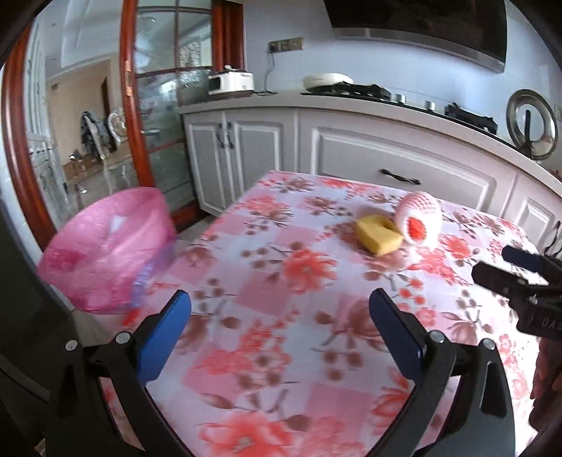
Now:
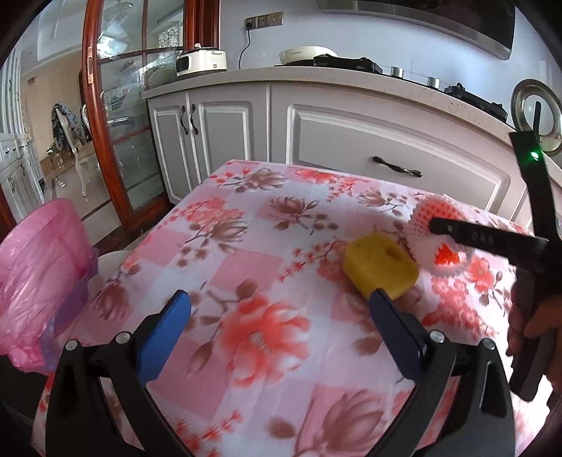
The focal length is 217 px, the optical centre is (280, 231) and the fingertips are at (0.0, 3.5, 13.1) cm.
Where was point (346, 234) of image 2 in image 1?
[358, 218]
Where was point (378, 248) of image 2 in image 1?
[376, 222]
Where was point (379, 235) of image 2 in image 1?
[377, 216]
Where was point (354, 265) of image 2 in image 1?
[361, 230]
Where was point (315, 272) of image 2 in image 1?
[338, 238]
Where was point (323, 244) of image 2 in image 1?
[343, 224]
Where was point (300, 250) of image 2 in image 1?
[328, 226]
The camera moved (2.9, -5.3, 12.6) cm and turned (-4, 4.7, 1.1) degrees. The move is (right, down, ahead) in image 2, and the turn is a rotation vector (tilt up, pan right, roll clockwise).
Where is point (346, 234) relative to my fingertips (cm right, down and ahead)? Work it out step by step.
Match in image 1: (358, 218)
Lens distortion: small
Corrected for the turn = (358, 218) rotated by (4, -4.7, -1.1) degrees = (338, 202)
Shift in y = 202 - 234 = -32 px
Pixels from centre = 202 - 231 = -29 px
Depth = (focal length × move down - pixels from centre × move ahead) / shift = (217 × (-5.3) - (-29) × 12.6) / (-32) = (-1150.1 - (-365.4)) / (-32) = -784.7 / (-32) = 24.5 cm
Right of the camera ≈ 7.7 cm
Down from the camera ≈ 0.4 cm
Offset = (right, down, depth) - fingertips = (7.7, 0.4, 24.5) - (0.0, 3.5, 13.1) = (7.7, -3.1, 11.4) cm
Between the fingers? no
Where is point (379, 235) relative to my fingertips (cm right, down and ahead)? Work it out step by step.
Match in image 1: (377, 216)
Lens distortion: too large to triangulate
Estimated depth ≈ 19.9 cm
Right of the camera ≈ 9.7 cm
Down from the camera ≈ 0.5 cm
Offset = (right, down, depth) - fingertips = (9.7, 0.5, 19.9) - (0.0, 3.5, 13.1) = (9.7, -3.0, 6.8) cm
Between the fingers? no
